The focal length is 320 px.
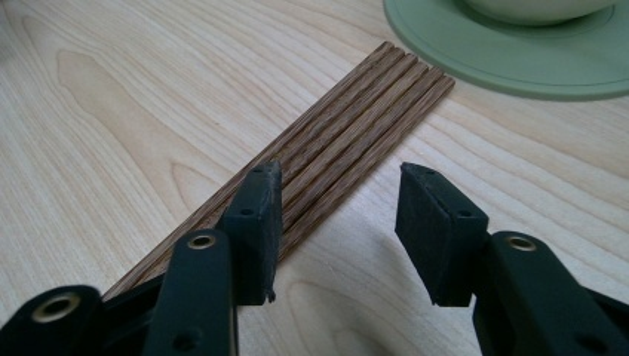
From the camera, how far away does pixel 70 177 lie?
144 mm

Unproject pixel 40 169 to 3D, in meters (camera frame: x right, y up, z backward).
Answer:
(-0.126, 0.004, -0.148)

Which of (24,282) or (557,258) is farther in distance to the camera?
(24,282)

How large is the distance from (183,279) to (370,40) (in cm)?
16.2

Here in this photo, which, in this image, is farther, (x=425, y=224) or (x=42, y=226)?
(x=42, y=226)

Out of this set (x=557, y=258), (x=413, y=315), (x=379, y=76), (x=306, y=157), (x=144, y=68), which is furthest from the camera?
(x=144, y=68)

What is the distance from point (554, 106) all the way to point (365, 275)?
0.383 ft

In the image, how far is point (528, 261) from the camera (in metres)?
0.062

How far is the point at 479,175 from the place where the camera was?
0.128m

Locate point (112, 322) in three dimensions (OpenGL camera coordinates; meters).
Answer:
(-0.039, -0.028, -0.062)

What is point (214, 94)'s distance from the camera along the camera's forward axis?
0.540ft

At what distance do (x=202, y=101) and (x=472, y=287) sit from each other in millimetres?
143

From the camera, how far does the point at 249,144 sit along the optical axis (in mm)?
145

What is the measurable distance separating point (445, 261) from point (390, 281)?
0.041 m

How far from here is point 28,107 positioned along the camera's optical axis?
0.567ft

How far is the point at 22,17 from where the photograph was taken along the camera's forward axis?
0.223 metres

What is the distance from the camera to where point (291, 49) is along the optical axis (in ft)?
0.584

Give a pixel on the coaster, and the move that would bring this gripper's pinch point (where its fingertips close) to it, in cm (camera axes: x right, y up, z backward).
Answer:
[519,60], offset (9.1, 6.6, -4.2)
